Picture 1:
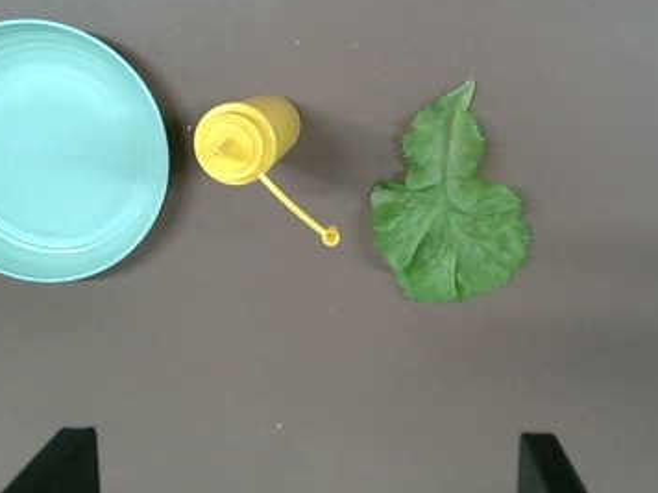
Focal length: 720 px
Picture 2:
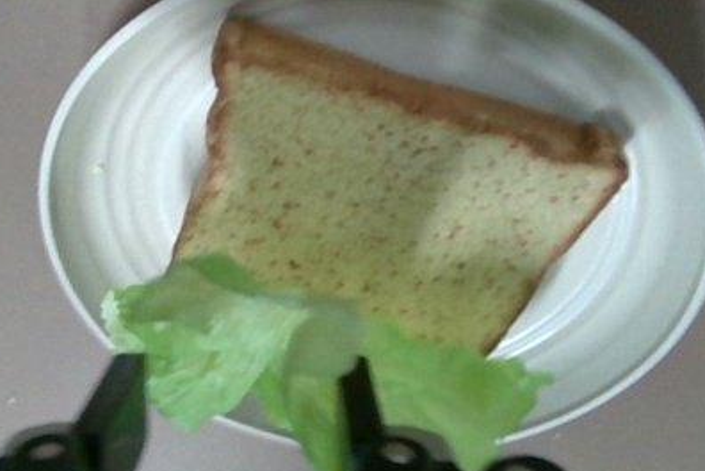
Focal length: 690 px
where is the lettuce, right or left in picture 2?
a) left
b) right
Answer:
a
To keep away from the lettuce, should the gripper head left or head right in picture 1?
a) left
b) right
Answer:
a
